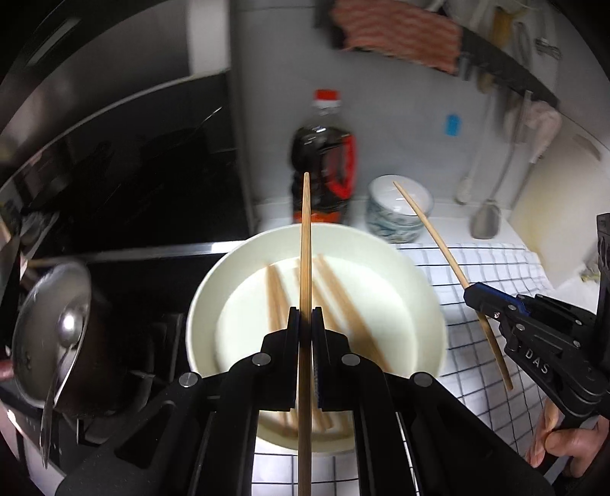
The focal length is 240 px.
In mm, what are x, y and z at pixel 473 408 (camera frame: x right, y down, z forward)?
(235, 214, 209)

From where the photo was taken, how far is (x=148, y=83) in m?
0.19

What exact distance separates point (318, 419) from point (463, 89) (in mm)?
567

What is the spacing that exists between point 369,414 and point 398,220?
1.135ft

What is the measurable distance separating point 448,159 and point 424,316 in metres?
0.34

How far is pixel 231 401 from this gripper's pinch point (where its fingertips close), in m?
0.08

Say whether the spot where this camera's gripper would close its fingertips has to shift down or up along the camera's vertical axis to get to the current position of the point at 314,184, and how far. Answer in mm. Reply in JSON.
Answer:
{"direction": "up", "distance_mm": 134}

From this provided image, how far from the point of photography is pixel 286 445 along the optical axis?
6.05 inches

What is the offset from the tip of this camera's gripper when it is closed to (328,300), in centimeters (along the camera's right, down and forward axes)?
(3.1, 2.6, 18.0)

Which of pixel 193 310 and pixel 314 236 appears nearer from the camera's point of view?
pixel 193 310

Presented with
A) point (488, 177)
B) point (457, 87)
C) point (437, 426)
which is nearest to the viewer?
point (437, 426)

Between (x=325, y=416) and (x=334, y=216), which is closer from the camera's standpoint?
(x=325, y=416)

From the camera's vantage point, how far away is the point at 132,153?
0.855 feet

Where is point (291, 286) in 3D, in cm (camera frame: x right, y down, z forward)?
(-2.0, 4.3, 32.6)

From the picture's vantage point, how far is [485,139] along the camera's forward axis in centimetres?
34.6

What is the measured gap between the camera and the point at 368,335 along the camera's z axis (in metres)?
0.28

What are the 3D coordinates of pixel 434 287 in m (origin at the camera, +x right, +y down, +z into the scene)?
(0.222, 0.054, 0.357)

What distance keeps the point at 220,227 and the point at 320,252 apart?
0.575ft

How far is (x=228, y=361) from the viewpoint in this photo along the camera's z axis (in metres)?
0.25

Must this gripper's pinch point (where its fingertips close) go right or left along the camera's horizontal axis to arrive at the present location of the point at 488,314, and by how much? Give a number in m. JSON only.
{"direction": "right", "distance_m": 0.142}

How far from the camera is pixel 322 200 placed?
0.34 metres

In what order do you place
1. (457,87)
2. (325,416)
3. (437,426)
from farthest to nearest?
(457,87) > (325,416) > (437,426)

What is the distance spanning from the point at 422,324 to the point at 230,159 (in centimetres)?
34.2

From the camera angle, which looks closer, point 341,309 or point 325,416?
point 325,416

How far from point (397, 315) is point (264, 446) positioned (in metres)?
0.24

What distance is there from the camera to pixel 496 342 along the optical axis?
14.0 cm

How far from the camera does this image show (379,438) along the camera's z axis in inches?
1.72
